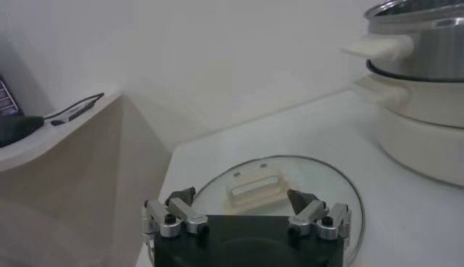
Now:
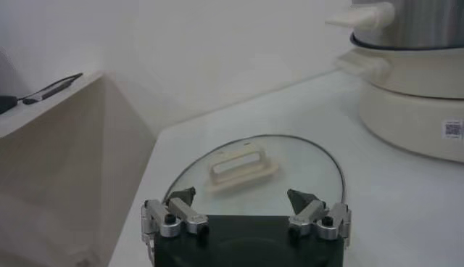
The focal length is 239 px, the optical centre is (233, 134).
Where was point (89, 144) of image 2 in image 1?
[106, 159]
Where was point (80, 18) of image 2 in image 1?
[103, 41]
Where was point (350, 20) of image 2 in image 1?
[367, 51]
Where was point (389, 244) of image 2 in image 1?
out of view
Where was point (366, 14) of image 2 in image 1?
[385, 47]
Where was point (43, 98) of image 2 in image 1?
[69, 119]
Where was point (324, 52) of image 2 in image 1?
[338, 71]
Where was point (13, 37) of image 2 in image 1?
[42, 59]
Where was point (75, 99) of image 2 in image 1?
[95, 117]
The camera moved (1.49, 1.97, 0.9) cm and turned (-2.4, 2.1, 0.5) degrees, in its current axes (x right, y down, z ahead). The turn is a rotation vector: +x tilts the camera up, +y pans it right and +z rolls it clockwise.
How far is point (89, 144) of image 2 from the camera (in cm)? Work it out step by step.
Match in image 1: (106, 159)
Lens distortion: small
Without the rotation = (106, 159) rotated by (2.4, -2.1, -0.5) degrees = (95, 150)
Shift in x = 95 - 89 = 6 px, too small to triangulate
Depth ~ 67.2 cm
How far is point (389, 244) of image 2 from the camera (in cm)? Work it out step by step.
Match in image 1: out of view, so can't triangulate
Depth ~ 24.1 cm
